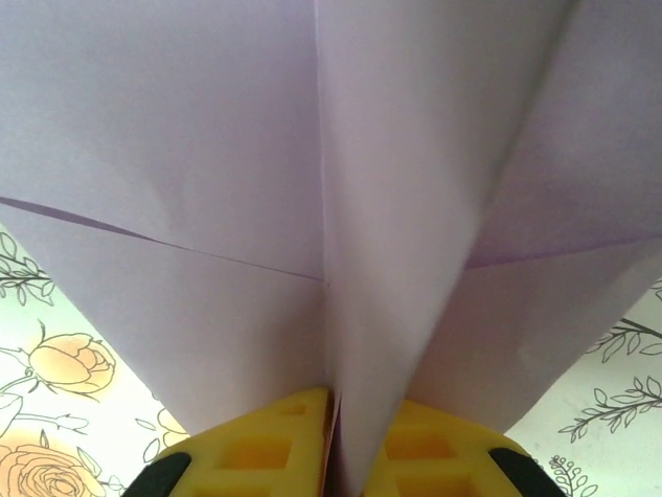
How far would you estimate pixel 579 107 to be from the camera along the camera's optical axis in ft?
0.23

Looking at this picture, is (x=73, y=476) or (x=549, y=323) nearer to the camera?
(x=549, y=323)

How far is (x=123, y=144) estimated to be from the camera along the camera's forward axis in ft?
0.24

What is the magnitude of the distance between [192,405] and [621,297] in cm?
9.5

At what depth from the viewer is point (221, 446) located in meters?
0.07

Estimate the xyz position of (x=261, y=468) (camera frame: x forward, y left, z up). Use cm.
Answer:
(6.3, 1.1, -3.4)

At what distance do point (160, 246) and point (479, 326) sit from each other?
0.07 meters

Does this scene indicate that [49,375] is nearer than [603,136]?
No

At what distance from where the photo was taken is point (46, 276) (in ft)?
0.27

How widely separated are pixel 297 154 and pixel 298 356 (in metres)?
0.04

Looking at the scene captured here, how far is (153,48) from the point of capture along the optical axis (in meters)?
0.07

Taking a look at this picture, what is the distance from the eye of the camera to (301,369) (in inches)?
3.42

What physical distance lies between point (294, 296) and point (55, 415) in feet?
0.22

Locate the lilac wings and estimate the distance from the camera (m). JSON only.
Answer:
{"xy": [205, 186], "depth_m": 0.074}

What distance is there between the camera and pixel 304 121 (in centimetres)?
7.0

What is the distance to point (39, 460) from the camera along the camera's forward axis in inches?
3.96

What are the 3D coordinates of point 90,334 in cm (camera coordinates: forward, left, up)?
(8.8, 5.2, -1.9)
